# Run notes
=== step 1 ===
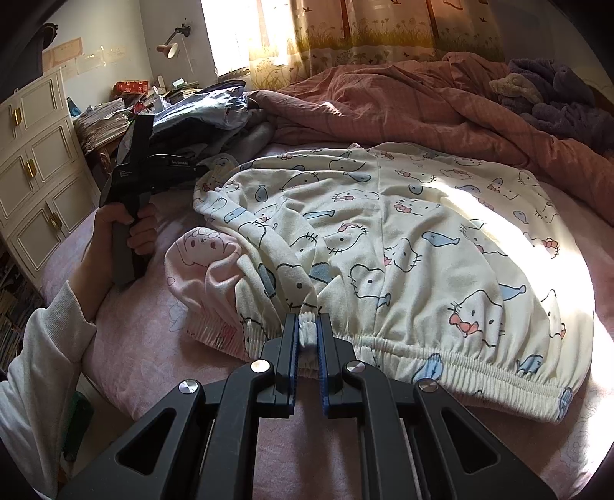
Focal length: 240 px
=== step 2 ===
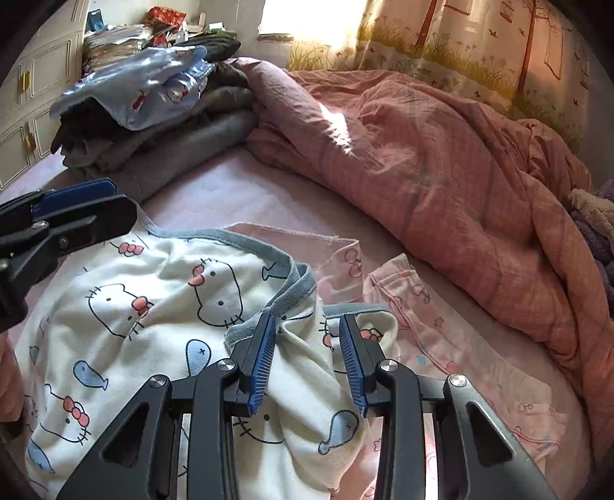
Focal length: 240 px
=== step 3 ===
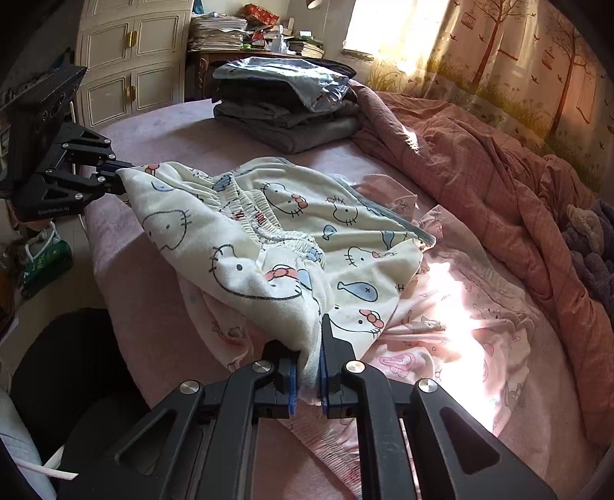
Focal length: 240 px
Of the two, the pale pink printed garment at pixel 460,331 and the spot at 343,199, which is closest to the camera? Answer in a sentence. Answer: For the pale pink printed garment at pixel 460,331 versus the spot at 343,199, closer to the camera is the pale pink printed garment at pixel 460,331.
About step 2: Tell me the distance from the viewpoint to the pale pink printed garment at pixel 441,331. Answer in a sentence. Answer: Measured from the camera, the pale pink printed garment at pixel 441,331 is 6.5 inches away.
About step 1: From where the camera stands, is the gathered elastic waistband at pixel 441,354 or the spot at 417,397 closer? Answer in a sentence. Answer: Depth-wise, of the gathered elastic waistband at pixel 441,354 and the spot at 417,397, the nearer is the spot at 417,397.
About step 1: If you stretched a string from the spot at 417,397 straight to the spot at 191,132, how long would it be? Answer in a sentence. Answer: The real-world distance between the spot at 417,397 and the spot at 191,132 is approximately 18.3 inches.
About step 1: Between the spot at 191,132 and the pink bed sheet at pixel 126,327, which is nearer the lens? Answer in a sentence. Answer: Looking at the pink bed sheet at pixel 126,327 and the spot at 191,132, the camera sits closer to the pink bed sheet at pixel 126,327.
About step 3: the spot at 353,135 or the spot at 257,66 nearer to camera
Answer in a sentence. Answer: Of the spot at 353,135 and the spot at 257,66, the one in front from the camera's view is the spot at 257,66.
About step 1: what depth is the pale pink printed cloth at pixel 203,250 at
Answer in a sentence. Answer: The depth of the pale pink printed cloth at pixel 203,250 is 6.4 inches.
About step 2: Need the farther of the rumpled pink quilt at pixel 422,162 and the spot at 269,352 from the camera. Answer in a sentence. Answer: Of the rumpled pink quilt at pixel 422,162 and the spot at 269,352, the one farther from the camera is the rumpled pink quilt at pixel 422,162.
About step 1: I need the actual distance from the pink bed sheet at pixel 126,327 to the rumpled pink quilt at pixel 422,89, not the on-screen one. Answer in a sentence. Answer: The real-world distance between the pink bed sheet at pixel 126,327 and the rumpled pink quilt at pixel 422,89 is approximately 25.0 inches.
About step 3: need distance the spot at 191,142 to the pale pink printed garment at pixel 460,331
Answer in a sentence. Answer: A string stretched from the spot at 191,142 to the pale pink printed garment at pixel 460,331 would measure 20.8 inches.
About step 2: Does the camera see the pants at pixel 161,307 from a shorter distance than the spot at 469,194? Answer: yes
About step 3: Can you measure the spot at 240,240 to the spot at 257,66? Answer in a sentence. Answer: The spot at 240,240 and the spot at 257,66 sit about 19.8 inches from each other.
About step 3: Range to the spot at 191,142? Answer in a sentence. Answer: The spot at 191,142 appears at a camera distance of 15.2 inches.
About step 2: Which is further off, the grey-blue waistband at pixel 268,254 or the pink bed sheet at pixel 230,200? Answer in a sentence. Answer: Of the grey-blue waistband at pixel 268,254 and the pink bed sheet at pixel 230,200, the more remote from the camera is the pink bed sheet.
